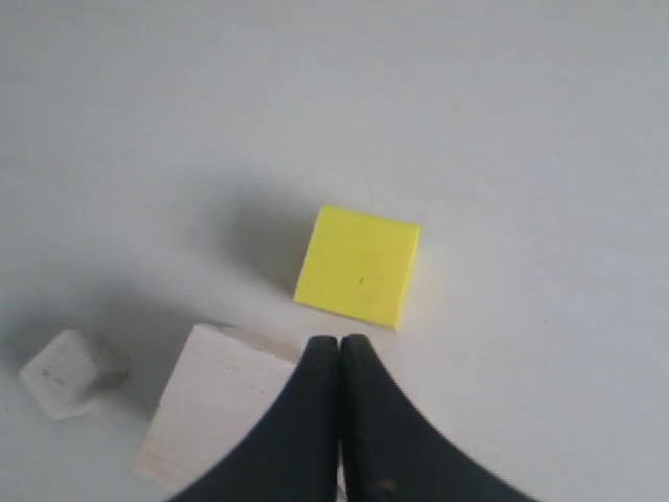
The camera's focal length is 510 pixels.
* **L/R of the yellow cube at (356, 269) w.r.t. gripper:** right
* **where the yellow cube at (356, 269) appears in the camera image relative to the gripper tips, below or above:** above
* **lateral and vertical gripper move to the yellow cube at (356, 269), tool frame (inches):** 0.6 right / 1.9 down
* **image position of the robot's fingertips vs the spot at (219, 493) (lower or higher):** higher
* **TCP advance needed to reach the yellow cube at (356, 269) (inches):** 6.4
